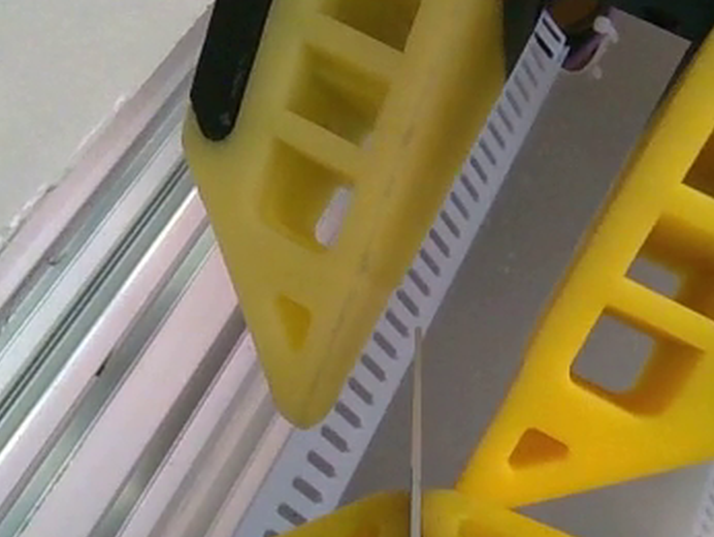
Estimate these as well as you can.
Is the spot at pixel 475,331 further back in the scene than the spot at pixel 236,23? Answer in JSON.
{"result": true}
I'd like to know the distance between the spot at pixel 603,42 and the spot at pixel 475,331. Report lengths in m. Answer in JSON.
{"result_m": 0.188}
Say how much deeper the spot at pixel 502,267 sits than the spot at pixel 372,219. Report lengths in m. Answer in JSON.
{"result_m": 0.303}
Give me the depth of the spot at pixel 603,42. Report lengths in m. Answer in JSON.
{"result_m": 0.442}
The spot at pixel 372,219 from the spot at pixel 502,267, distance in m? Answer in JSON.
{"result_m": 0.311}
